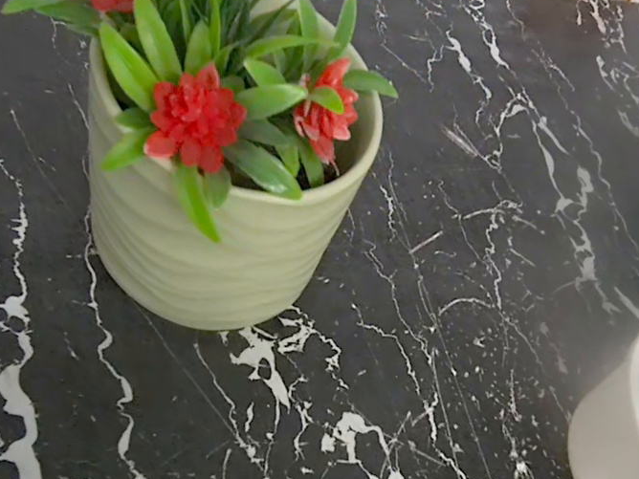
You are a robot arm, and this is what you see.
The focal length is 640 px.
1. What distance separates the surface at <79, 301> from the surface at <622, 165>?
approximately 0.365 meters
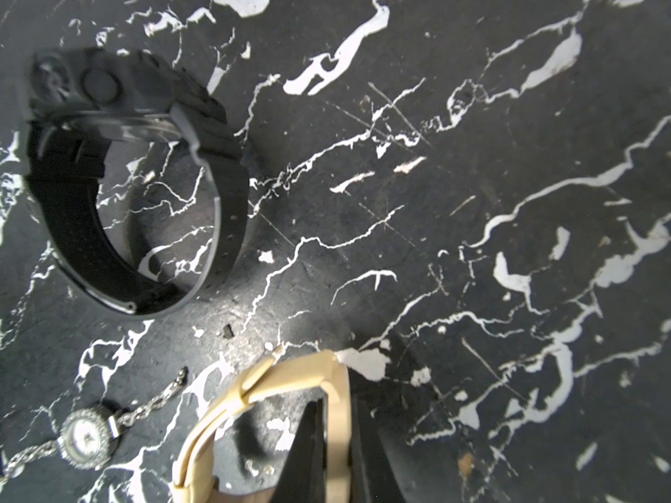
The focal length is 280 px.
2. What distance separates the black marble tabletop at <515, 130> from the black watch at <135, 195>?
approximately 0.160 meters
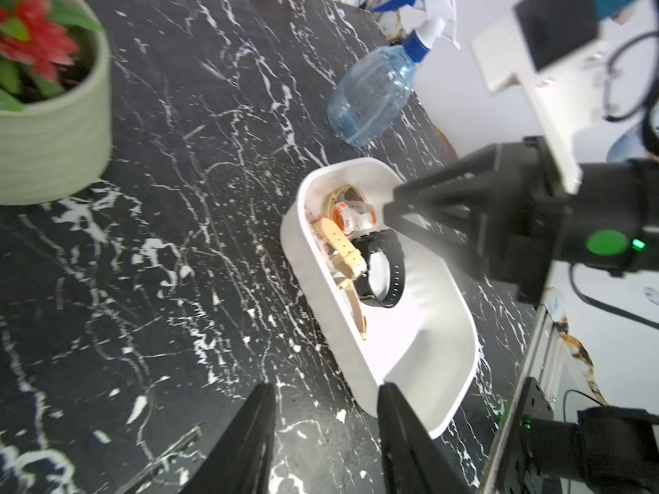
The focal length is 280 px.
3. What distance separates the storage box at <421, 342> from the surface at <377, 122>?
approximately 0.269 meters
